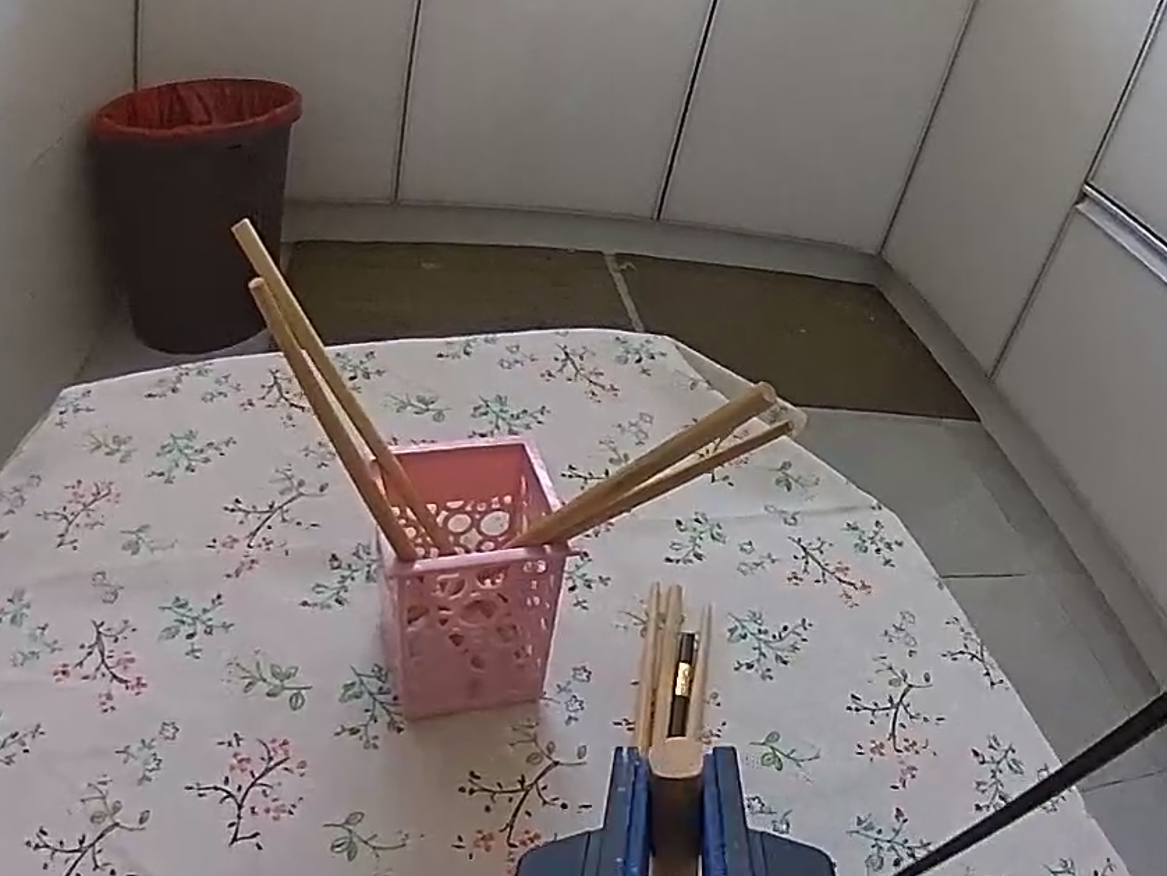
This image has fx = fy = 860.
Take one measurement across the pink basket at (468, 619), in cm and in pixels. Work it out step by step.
Physical size ≈ 11.8 cm
Edges: (473, 708), (479, 442)
Apparent size = √((479 - 473)² + (708 - 442)²) = 266 px
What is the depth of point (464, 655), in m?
0.355
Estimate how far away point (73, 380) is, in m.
0.829
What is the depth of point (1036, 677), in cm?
87.0
